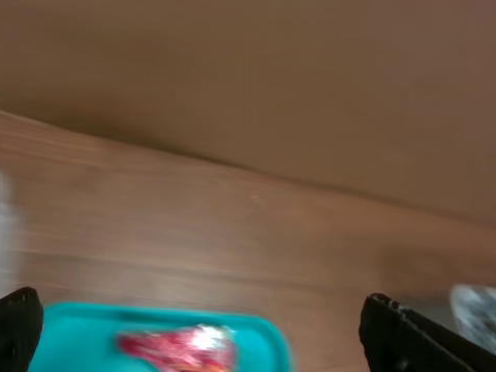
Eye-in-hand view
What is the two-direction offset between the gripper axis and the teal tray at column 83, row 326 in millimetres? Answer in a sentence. Move the gripper 126 millimeters to the left and 214 millimeters down.
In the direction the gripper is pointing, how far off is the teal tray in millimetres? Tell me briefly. The teal tray: 180 millimeters.
